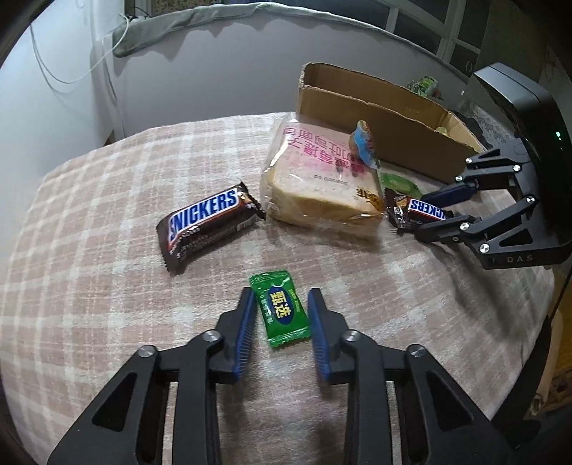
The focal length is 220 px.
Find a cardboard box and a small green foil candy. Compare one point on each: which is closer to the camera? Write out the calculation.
Cardboard box: at (334, 96), depth ≈ 16.8 cm
Small green foil candy: at (286, 323), depth ≈ 11.2 cm
Depths: 11.2 < 16.8
Closer to the camera: small green foil candy
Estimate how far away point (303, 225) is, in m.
0.149
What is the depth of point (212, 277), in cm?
13.0
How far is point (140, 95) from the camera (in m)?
0.441
